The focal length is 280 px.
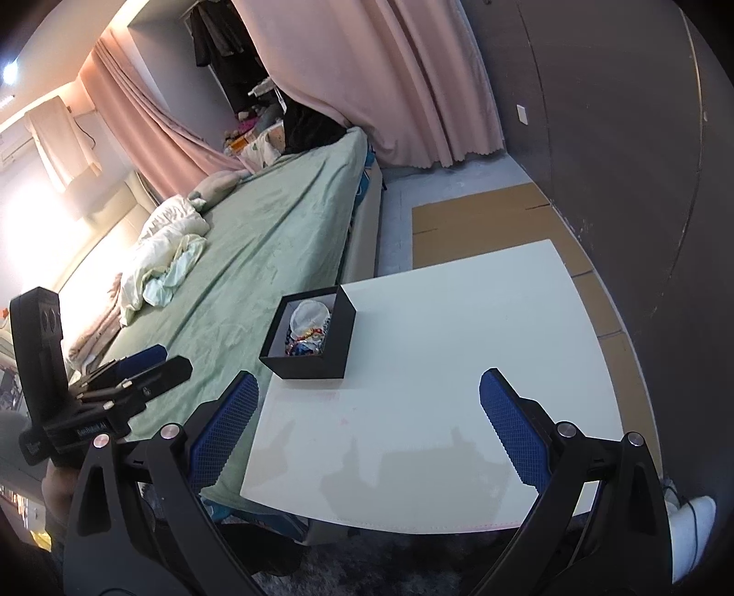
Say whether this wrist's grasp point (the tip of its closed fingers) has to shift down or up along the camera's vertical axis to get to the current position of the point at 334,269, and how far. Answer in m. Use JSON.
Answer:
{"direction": "up", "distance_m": 0.099}

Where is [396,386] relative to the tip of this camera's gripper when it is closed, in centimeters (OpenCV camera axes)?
(3.3, 7.3, 19.3)

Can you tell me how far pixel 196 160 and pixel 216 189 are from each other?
42.4 centimetres

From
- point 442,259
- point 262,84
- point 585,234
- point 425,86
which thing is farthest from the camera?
point 262,84

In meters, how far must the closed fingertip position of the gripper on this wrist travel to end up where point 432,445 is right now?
0.19

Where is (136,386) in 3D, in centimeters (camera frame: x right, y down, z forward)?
(-13.9, 5.6, 12.0)

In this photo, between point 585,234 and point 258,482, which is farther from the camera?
point 585,234

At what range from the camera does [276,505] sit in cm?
25.4

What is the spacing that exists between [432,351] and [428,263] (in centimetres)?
81.9

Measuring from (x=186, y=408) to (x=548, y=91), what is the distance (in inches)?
53.93

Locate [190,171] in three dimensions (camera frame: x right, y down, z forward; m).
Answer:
(-1.376, -0.948, 1.723)

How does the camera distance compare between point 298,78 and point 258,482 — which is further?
point 298,78

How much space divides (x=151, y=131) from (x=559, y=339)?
2573 millimetres

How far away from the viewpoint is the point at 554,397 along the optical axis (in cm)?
22.9

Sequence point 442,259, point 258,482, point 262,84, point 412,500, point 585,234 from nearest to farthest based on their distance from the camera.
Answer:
1. point 412,500
2. point 258,482
3. point 585,234
4. point 442,259
5. point 262,84

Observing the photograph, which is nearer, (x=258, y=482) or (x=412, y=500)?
(x=412, y=500)

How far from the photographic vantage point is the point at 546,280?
324 millimetres

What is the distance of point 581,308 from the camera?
27.3cm

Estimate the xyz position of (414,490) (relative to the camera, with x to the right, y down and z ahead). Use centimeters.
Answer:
(4.6, 19.5, 22.7)

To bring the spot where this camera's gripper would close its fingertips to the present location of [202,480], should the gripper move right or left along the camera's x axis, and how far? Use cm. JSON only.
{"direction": "left", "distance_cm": 5.1}

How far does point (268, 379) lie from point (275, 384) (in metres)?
0.03

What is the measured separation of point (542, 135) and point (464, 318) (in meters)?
1.06

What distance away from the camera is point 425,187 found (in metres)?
1.56

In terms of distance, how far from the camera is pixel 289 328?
1.390ft

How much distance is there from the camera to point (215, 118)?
1.83 meters

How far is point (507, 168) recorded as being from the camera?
1389 millimetres

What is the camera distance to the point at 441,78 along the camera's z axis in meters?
1.16
